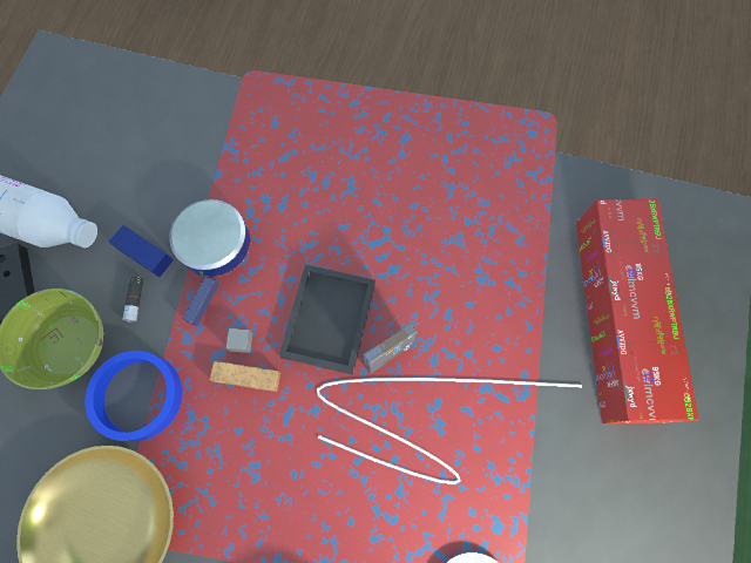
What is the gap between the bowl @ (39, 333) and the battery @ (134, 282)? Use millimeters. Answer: 21
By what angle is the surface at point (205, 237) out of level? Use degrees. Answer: 0
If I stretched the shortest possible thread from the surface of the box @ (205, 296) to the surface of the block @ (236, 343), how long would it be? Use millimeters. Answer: 40
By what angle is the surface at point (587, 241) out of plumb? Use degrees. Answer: 0
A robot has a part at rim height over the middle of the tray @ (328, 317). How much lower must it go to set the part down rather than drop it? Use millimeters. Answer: 8
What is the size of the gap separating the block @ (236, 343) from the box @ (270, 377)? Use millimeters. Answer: 15
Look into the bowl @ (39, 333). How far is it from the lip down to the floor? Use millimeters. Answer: 41
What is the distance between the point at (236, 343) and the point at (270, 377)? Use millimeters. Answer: 52
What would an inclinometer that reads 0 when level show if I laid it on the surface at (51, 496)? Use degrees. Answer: 42
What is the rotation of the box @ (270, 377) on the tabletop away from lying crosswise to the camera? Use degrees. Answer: 9
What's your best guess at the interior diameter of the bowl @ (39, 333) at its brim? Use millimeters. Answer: 102
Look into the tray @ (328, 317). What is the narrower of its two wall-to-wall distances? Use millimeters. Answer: 69
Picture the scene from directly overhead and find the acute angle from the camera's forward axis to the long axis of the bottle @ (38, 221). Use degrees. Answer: 71
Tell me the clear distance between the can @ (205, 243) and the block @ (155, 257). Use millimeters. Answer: 9
